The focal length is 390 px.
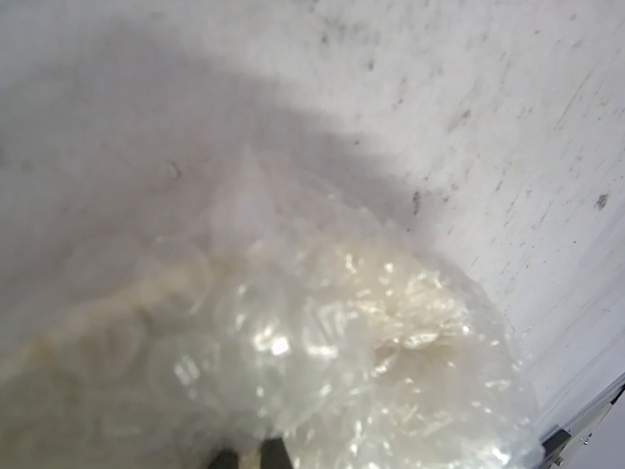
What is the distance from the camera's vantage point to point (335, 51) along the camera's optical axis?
0.066 meters

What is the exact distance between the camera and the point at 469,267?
136 mm

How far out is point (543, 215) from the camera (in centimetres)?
15.0

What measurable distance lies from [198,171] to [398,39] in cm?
4.3

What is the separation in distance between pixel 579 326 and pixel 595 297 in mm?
25

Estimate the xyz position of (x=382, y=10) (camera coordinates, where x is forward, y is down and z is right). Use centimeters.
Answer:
(6.8, -3.6, 1.1)

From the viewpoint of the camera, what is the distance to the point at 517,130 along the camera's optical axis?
4.40 inches

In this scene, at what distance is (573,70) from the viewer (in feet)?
0.373

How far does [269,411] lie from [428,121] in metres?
0.067

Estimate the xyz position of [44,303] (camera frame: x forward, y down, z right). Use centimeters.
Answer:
(5.3, 1.0, -4.0)

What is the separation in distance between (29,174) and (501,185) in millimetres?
118

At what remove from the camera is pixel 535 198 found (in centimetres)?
13.9

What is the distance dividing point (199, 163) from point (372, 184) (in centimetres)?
4.1

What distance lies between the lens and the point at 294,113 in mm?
67

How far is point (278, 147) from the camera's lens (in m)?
0.068

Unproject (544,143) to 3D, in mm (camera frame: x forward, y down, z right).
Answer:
(124, -25, 66)

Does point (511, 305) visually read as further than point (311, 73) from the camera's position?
Yes

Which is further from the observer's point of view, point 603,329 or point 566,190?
point 603,329

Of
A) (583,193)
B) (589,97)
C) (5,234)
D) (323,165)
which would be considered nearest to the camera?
(5,234)

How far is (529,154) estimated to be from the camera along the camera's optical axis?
0.122 metres

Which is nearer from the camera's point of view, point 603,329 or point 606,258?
point 606,258

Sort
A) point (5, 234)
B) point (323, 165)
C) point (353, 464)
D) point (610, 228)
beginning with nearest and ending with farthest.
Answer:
point (5, 234) → point (323, 165) → point (353, 464) → point (610, 228)

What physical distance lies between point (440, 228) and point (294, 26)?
0.071m
